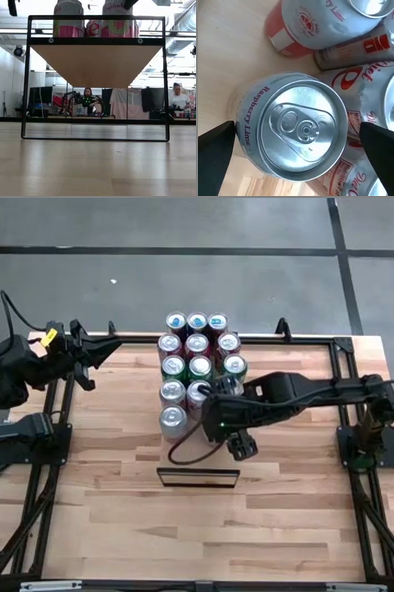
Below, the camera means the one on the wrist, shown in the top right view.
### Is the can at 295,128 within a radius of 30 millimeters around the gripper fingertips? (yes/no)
Yes

